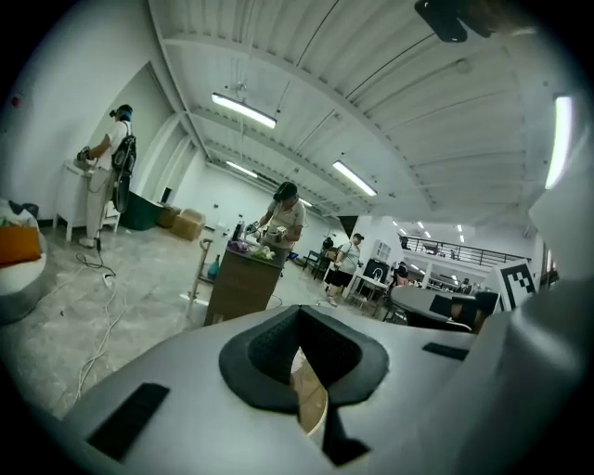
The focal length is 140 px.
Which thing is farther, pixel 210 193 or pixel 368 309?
pixel 210 193

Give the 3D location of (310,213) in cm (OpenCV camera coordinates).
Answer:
(47.2, -83.4, 509.5)

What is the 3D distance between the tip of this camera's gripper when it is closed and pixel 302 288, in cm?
314.6

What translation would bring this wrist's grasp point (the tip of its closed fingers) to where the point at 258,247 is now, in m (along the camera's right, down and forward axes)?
(-0.324, 0.034, 0.995)

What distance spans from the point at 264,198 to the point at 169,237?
3240 millimetres

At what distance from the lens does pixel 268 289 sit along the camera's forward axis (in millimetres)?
1093

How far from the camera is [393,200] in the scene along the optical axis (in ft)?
10.11

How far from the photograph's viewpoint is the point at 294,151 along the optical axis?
9.509 feet

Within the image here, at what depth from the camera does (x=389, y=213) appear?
3.44 meters

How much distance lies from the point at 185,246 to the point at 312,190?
4.10m

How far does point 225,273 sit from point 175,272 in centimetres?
115.9

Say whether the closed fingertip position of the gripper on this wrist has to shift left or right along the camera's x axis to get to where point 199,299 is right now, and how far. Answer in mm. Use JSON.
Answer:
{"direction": "left", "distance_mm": 1051}

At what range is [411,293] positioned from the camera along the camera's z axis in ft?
0.40

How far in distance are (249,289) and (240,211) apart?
4.13 metres

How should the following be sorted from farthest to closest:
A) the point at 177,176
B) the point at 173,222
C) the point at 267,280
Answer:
1. the point at 177,176
2. the point at 173,222
3. the point at 267,280

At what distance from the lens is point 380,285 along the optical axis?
2789 millimetres

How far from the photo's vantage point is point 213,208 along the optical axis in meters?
4.32

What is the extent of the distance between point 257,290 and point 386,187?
3.23 metres

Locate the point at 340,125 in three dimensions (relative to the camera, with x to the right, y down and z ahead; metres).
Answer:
(0.640, -1.673, 1.740)

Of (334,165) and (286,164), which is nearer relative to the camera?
(334,165)

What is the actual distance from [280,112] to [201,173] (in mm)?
3723

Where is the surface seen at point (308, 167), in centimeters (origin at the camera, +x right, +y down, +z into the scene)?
(26.0, -164.0, 311.8)

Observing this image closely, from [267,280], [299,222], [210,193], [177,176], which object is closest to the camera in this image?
[267,280]

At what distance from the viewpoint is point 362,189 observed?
330.9 cm

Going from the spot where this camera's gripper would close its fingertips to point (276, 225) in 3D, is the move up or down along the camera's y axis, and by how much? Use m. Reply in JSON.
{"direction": "up", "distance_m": 0.176}

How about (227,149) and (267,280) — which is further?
(227,149)

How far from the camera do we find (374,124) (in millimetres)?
1434
